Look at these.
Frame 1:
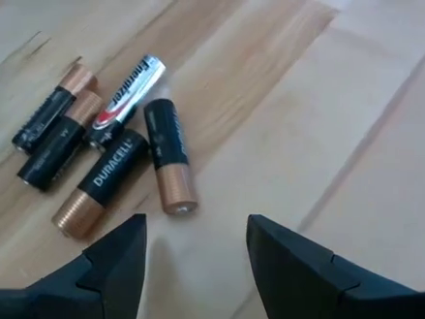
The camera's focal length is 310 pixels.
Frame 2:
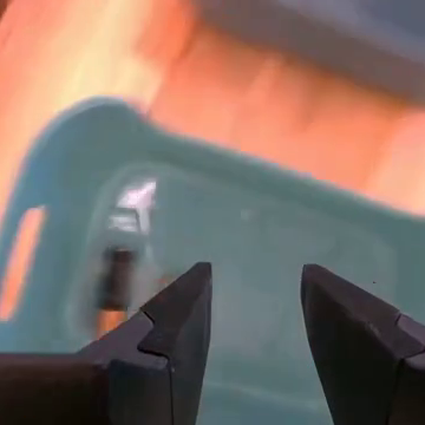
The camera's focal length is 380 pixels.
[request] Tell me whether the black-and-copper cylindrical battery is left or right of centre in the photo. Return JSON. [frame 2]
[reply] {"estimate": "left"}
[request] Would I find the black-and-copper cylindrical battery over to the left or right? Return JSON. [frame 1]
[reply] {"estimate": "left"}
